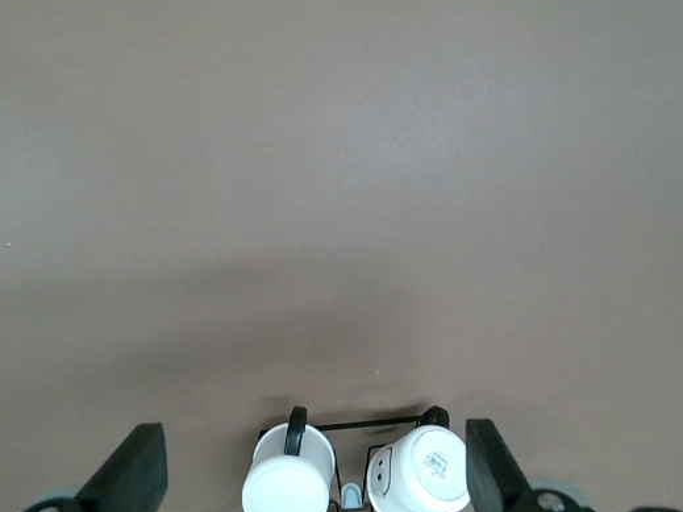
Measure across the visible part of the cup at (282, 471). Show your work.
Real size: about 8.2 cm
Opposite edges: (253, 463), (330, 486)
Size in the image = sqrt((330 - 253)^2 + (486 - 463)^2) = 80 px
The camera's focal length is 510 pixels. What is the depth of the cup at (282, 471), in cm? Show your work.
Depth = focal length * real size / size in the image = 510 * 8.2 / 80 = 52.3 cm
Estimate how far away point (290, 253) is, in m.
0.627
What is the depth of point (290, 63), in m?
0.598
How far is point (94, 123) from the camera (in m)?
0.603
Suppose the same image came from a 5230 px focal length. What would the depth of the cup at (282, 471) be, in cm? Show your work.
Depth = focal length * real size / size in the image = 5230 * 8.2 / 80 = 536.1 cm
